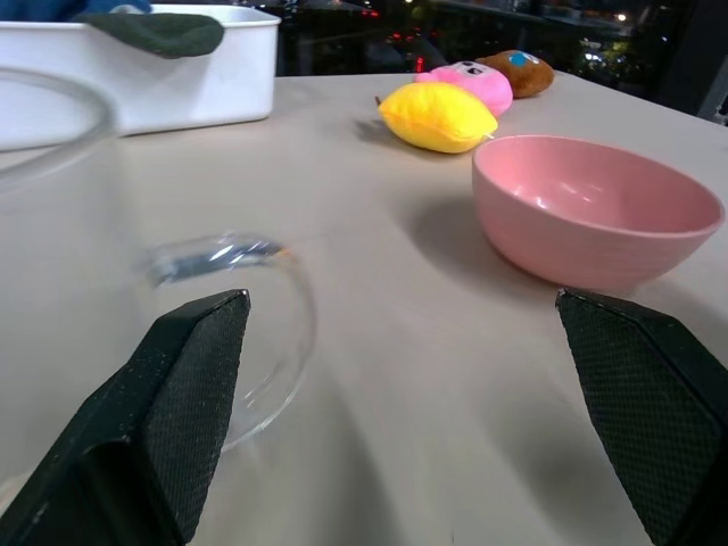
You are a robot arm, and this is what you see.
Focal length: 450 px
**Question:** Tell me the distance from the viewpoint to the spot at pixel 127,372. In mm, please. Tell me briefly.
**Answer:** Maybe 65 mm.

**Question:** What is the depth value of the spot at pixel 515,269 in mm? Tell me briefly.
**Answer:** That's 242 mm.

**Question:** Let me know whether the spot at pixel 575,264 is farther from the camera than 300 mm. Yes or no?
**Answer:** no

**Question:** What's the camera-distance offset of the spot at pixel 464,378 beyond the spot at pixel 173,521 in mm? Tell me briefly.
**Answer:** It's 111 mm deeper.

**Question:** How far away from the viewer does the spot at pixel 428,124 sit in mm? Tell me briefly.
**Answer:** Maybe 378 mm.

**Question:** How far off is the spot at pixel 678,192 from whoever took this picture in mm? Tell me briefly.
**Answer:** 247 mm or so.

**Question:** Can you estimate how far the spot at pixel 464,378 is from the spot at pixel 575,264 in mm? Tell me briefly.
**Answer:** That's roughly 85 mm.

